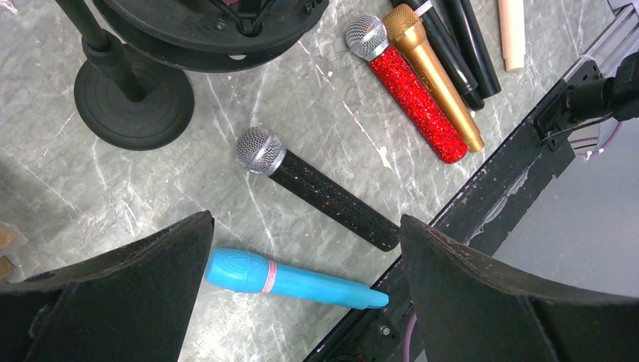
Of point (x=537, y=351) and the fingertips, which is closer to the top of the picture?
the fingertips
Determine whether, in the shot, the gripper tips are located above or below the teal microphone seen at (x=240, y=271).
above
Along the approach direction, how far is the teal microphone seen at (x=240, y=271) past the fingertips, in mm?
62 mm
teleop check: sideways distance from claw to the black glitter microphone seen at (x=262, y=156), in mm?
55 mm left
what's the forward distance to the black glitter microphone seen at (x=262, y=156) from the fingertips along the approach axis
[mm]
157 mm
